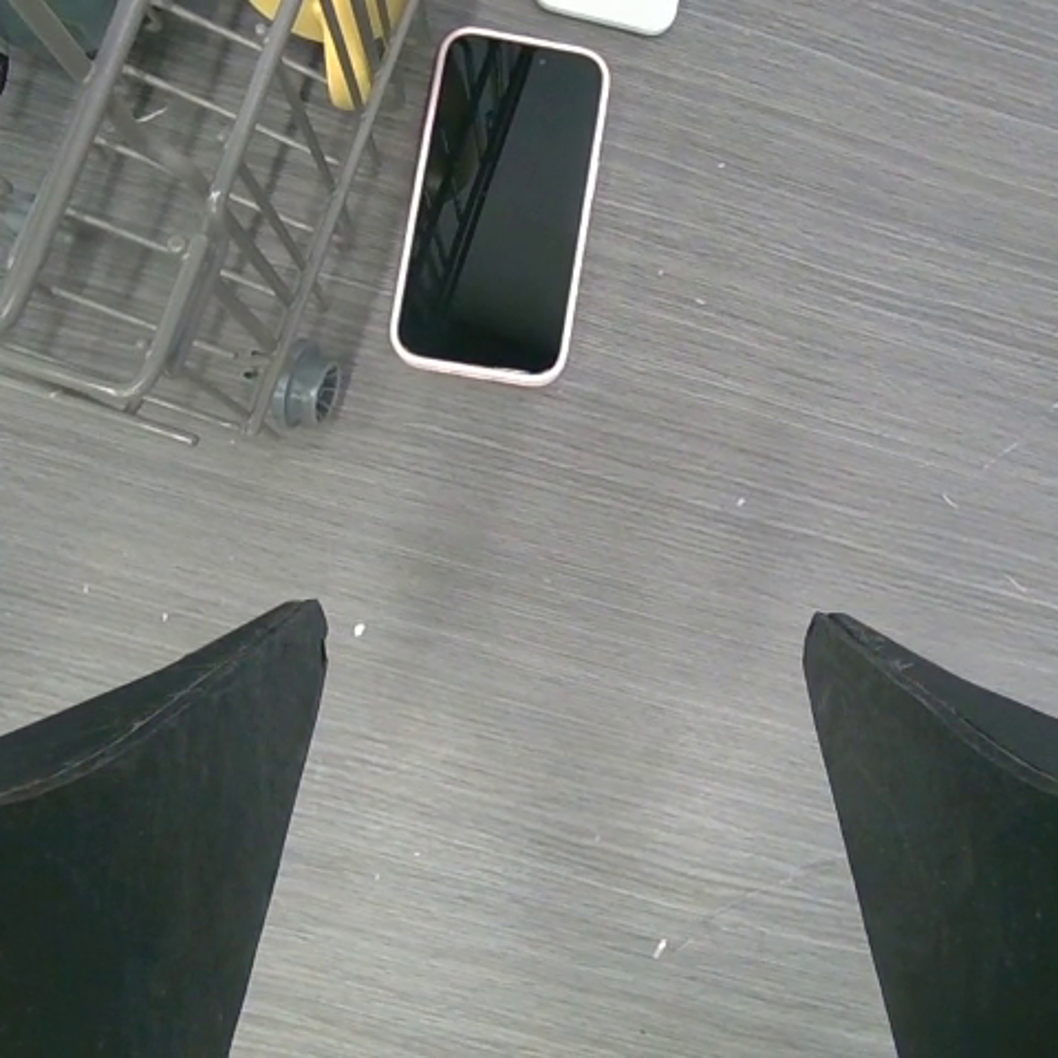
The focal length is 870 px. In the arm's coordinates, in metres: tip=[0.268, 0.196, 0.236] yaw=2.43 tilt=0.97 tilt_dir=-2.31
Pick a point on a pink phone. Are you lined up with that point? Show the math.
Pink phone: at (501, 199)
Spot straight below the gripper: (543, 621)
Gap right in the image ≈ -0.021 m
Gap up in the image ≈ 0.180 m
Image right, in the arm's axes = (cos(yaw), sin(yaw)) = (cos(2.43), sin(2.43)) = (-0.757, 0.653)
Image up, in the arm's axes = (-sin(yaw), cos(yaw)) = (-0.653, -0.757)
Move = gap right · image right + gap up · image up = -0.021 · (-0.757, 0.653) + 0.180 · (-0.653, -0.757) = (-0.102, -0.150) m
Goal = tip + move = (0.268, 0.196) + (-0.102, -0.150) = (0.166, 0.046) m
Length of the move = √((-0.102)² + (-0.150)²) = 0.181 m
Lined up (within 0.02 m)? 0.181 ≥ 0.02, so no
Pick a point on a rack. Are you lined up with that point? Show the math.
Rack: at (309, 393)
Spot straight below the gripper: (543, 621)
Gap right in the image ≈ -0.091 m
Gap up in the image ≈ 0.085 m
Image right, in the arm's axes = (cos(yaw), sin(yaw)) = (cos(2.43), sin(2.43)) = (-0.757, 0.653)
Image up, in the arm's axes = (-sin(yaw), cos(yaw)) = (-0.653, -0.757)
Move = gap right · image right + gap up · image up = -0.091 · (-0.757, 0.653) + 0.085 · (-0.653, -0.757) = (0.013, -0.124) m
Goal = tip + move = (0.268, 0.196) + (0.013, -0.124) = (0.281, 0.072) m
Length of the move = √(0.013² + (-0.124)²) = 0.125 m
Lined up (within 0.02 m)? 0.125 ≥ 0.02, so no
